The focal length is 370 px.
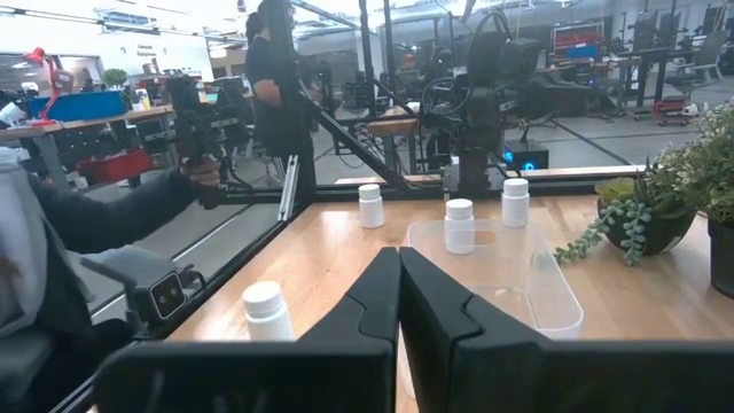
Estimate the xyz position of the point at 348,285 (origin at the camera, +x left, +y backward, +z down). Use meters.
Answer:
(0.023, -0.474, 0.101)

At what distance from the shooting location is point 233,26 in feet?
13.161

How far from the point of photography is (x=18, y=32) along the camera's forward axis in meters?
3.123

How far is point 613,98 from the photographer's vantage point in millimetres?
3649

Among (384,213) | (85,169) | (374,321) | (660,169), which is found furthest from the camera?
(85,169)

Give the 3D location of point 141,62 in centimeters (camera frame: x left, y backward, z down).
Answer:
(228.1, -369.6, -146.6)

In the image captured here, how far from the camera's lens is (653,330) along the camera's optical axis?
13.12 inches

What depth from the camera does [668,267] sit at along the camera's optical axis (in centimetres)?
42.7

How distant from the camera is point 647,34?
11.395ft

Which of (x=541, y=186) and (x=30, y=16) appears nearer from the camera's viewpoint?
(x=541, y=186)

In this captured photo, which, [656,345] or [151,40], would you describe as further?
[151,40]

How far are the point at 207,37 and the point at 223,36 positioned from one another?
0.167m

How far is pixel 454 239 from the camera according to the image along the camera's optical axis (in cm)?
43.0

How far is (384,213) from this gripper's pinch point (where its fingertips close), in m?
0.598

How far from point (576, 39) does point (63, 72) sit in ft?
15.087

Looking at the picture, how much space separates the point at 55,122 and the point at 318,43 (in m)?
1.973

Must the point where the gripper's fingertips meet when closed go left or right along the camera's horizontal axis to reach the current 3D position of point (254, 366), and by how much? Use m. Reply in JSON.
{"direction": "left", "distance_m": 0.021}

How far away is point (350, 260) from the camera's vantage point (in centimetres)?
53.6

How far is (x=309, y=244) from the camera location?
0.605 metres

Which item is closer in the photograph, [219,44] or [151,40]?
[151,40]

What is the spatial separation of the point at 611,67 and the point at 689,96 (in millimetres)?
774

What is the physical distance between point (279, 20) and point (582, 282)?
67.8cm

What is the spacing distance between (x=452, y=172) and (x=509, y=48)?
1.045ft

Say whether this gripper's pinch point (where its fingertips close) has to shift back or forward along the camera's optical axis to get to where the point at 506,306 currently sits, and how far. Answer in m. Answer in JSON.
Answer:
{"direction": "forward", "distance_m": 0.281}

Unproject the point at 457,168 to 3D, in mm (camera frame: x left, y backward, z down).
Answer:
(-214, -860, -90)

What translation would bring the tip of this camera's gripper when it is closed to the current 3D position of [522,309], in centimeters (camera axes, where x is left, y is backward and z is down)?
(-15.5, -27.6, 9.0)

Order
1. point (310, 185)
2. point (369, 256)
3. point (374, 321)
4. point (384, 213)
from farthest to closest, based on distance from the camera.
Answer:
1. point (310, 185)
2. point (384, 213)
3. point (369, 256)
4. point (374, 321)
